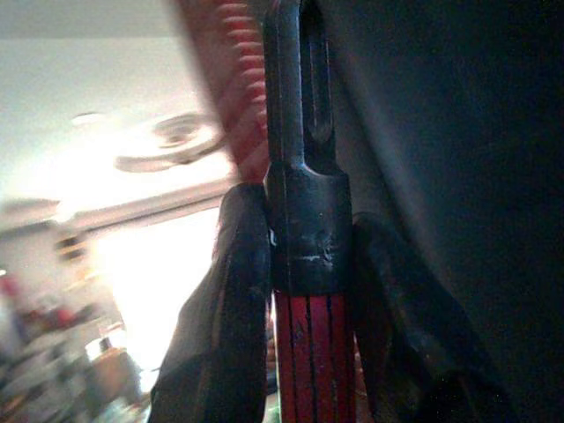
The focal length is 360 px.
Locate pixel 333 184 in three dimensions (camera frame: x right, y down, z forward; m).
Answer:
(0.011, -0.006, 0.083)

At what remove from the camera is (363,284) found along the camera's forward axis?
0.256 ft

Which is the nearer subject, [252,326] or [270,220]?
[252,326]

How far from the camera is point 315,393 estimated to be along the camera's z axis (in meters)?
0.085

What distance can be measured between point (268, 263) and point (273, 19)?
2.03 inches

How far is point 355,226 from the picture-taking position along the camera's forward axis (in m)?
0.085

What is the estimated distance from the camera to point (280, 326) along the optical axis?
0.086m

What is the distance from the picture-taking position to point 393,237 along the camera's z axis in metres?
0.078

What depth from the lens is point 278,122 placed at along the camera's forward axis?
0.083m

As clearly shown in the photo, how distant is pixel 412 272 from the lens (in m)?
0.068

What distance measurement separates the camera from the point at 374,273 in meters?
0.073

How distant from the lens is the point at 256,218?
7.9cm

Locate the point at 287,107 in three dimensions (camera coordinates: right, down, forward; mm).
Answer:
(1, -23, 83)

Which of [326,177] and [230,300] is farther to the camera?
[326,177]

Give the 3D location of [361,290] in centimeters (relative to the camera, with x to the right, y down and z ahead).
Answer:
(1.7, 1.8, 8.0)

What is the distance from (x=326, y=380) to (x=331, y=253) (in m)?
0.030

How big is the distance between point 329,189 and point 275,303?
30 mm
